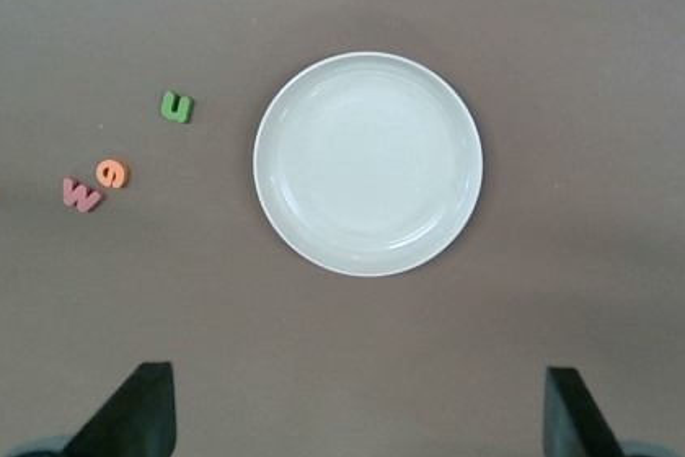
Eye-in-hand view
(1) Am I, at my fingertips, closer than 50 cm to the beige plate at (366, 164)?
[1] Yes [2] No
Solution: [1] Yes
